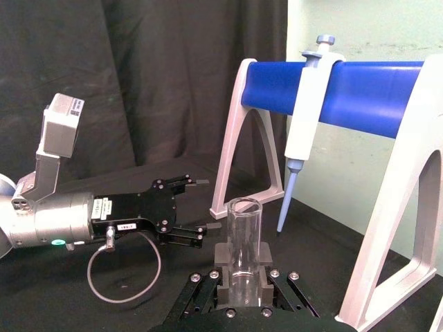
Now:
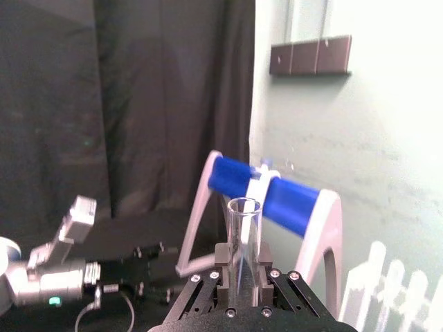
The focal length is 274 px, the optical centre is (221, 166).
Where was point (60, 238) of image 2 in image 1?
[40, 153]
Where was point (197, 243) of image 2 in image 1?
[232, 183]
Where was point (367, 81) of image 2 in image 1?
out of view
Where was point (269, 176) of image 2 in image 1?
[331, 60]
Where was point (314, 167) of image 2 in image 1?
hidden
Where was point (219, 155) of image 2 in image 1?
[253, 61]
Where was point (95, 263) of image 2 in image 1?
[106, 199]
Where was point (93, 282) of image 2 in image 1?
[103, 218]
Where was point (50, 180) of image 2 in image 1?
hidden
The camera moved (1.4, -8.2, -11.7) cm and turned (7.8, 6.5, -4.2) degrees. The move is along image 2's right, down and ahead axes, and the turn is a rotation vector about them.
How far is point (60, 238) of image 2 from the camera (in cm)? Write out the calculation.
Same point in image 1: (40, 153)
Lens distortion: small
With the camera's turn undone = (40, 153) rotated by (-7.8, -6.5, 4.2) degrees = (-8, 175)
Parallax in x = -8 − 60 = -68 px
Pixels from centre = -8 − 221 = -229 px
Depth = (focal length × move right − pixels from centre × move ahead) / parallax = (274 × 1.4 − (-229) × (-11.7)) / (-68) = (383.6 − 2679.3) / (-68) = -2295.7 / (-68) = 33.8 cm
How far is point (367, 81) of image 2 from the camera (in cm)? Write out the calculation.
Same point in image 1: out of view, so can't triangulate
Estimated depth ≈ 67.8 cm
